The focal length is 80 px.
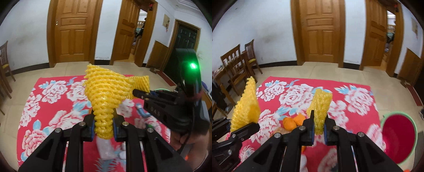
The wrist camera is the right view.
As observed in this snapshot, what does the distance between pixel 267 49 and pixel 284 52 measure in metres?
0.528

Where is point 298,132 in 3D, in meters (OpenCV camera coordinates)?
(-0.019, 0.040, 0.071)

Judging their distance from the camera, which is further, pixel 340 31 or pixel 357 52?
pixel 357 52

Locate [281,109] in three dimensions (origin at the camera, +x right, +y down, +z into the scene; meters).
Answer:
(-0.124, 0.060, 0.251)

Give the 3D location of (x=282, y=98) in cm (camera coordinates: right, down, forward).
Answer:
(-13.5, 2.6, 28.6)

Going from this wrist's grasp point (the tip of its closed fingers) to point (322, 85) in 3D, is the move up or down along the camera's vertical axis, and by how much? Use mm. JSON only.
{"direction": "up", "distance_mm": 65}

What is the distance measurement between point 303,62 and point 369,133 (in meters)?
1.877

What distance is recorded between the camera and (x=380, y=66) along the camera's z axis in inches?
67.46

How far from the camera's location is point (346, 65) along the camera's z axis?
1505mm

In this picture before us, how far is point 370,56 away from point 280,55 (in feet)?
6.978

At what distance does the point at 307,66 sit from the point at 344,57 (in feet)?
2.579

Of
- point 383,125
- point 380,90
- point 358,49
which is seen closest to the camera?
point 383,125

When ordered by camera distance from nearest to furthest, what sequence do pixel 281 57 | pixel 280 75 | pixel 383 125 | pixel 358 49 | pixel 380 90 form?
1. pixel 383 125
2. pixel 380 90
3. pixel 358 49
4. pixel 280 75
5. pixel 281 57

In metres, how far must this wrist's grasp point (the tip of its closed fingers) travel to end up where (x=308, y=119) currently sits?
0.035

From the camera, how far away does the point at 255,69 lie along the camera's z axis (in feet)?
6.538

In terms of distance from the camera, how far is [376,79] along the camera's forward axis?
1.276 metres

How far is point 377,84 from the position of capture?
117.6 centimetres

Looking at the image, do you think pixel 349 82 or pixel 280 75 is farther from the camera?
pixel 280 75

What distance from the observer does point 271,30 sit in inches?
45.43

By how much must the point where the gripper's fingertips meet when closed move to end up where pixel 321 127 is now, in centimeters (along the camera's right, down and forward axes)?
(0.2, 0.7, -3.7)

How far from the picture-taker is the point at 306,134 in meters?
0.073

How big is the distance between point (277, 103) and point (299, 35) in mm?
1594

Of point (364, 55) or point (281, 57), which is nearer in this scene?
point (364, 55)

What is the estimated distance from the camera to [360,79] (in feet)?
4.169

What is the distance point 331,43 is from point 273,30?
1287 millimetres

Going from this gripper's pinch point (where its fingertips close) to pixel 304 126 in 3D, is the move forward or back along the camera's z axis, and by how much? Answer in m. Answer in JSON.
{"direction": "back", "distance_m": 0.049}

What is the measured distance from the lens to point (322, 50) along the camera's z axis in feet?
5.211
